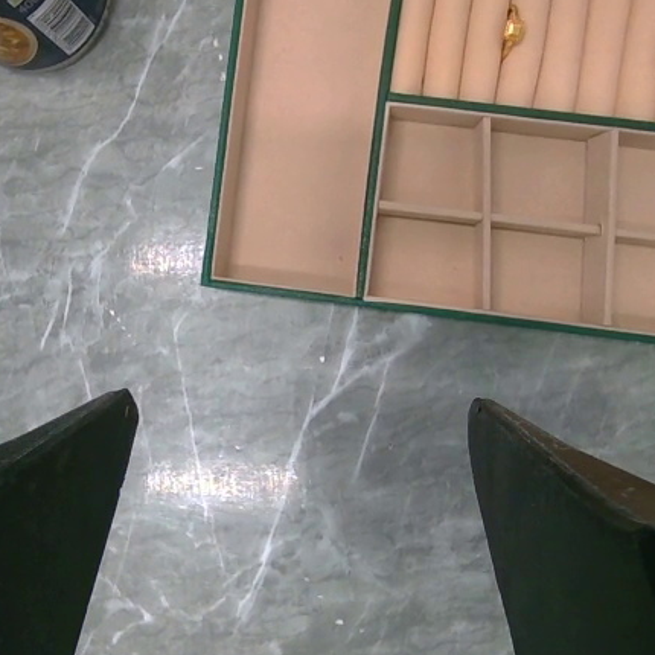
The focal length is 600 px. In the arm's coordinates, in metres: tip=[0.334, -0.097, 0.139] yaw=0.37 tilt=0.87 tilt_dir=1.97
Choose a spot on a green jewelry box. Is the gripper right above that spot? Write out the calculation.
Green jewelry box: pixel (471, 210)
Where the gripper would land: (320, 372)
Error right in the image ~ 0.064 m
Error up in the image ~ 0.071 m
Image right, in the arm's axes = (cos(yaw), sin(yaw)) = (cos(0.37), sin(0.37)) = (0.932, 0.362)
Image up, in the arm's axes = (-sin(yaw), cos(yaw)) = (-0.362, 0.932)
Move = error right * image right + error up * image up = 0.064 * (0.932, 0.362) + 0.071 * (-0.362, 0.932) = (0.034, 0.089) m
Goal = tip + move = (0.334, -0.097) + (0.034, 0.089) = (0.368, -0.008) m
Distance to move = sqrt(0.034**2 + 0.089**2) = 0.095 m
Lined up (within 0.02 m)? 0.095 >= 0.02, so no
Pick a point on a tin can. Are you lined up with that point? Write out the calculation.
Tin can: pixel (31, 17)
Where the gripper would land: (320, 372)
Error right in the image ~ -0.114 m
Error up in the image ~ 0.142 m
Image right, in the arm's axes = (cos(yaw), sin(yaw)) = (cos(0.37), sin(0.37)) = (0.932, 0.362)
Image up, in the arm's axes = (-sin(yaw), cos(yaw)) = (-0.362, 0.932)
Move = error right * image right + error up * image up = -0.114 * (0.932, 0.362) + 0.142 * (-0.362, 0.932) = (-0.158, 0.091) m
Goal = tip + move = (0.334, -0.097) + (-0.158, 0.091) = (0.176, -0.006) m
Distance to move = sqrt((-0.158)**2 + 0.091**2) = 0.182 m
Lined up (within 0.02 m)? 0.182 >= 0.02, so no
